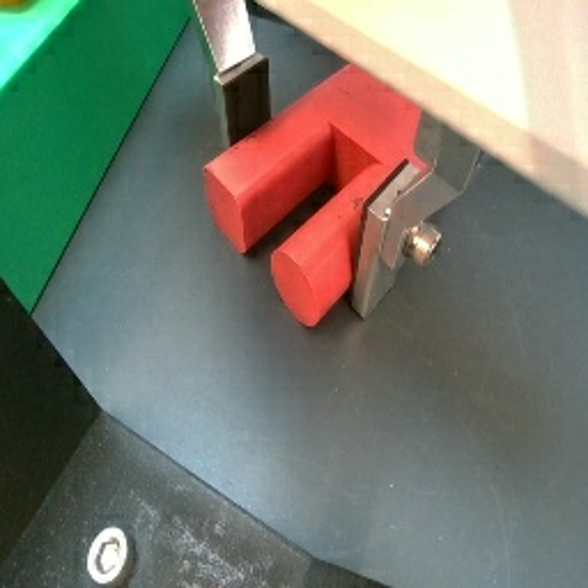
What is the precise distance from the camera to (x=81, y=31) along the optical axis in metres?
0.143

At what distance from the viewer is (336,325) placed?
131mm

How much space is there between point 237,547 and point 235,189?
89 millimetres

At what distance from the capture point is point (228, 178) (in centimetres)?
13.7

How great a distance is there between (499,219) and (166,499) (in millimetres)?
155

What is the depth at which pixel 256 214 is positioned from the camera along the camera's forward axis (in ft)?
0.463

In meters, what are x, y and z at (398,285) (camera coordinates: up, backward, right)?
(0.002, -0.139, 0.043)

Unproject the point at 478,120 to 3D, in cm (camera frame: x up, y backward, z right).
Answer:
(2.4, -6.4, 3.5)

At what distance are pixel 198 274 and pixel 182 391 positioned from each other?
3.8 centimetres

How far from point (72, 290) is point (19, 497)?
6.5 centimetres

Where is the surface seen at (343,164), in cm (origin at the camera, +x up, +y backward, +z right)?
(4.3, -15.8, 2.5)

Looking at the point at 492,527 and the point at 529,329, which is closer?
the point at 492,527

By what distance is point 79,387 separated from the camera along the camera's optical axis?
9.9 cm

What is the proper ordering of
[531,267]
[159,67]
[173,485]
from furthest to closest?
1. [159,67]
2. [531,267]
3. [173,485]

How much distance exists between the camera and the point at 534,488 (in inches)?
4.17

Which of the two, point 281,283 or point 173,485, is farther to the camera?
point 281,283

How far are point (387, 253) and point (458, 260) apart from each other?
0.047 meters

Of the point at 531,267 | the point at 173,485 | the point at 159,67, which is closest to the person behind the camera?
the point at 173,485

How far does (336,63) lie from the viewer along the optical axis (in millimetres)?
214

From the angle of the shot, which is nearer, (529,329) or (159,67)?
(529,329)

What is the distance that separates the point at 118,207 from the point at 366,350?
0.116 meters

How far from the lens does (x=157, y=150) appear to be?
0.578ft

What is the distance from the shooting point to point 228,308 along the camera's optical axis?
13.4 centimetres
